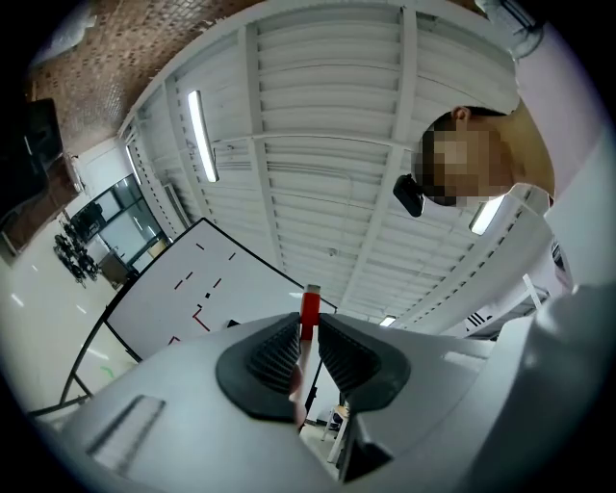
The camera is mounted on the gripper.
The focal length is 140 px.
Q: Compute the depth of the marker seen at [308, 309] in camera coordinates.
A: 11 cm.
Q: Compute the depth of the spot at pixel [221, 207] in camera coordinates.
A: 277 cm.
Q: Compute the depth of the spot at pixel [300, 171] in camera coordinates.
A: 175 cm.
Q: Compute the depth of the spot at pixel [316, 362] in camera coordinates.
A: 79 cm.
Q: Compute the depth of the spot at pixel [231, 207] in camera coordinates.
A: 266 cm.
